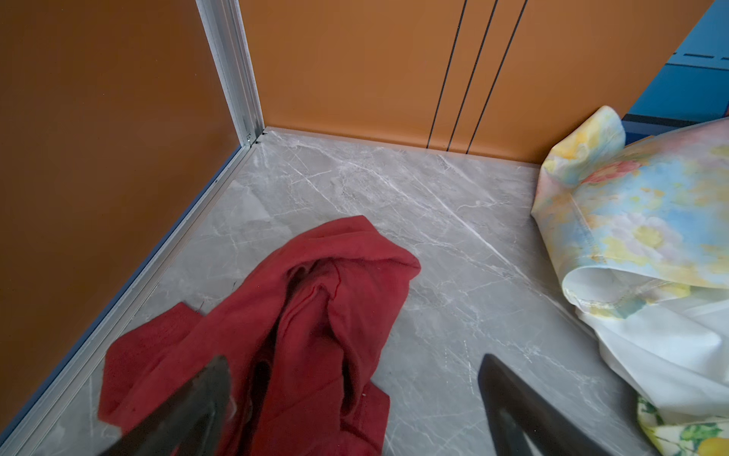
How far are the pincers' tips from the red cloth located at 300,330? 5.7 centimetres
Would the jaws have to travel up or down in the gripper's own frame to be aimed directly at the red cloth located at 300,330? down
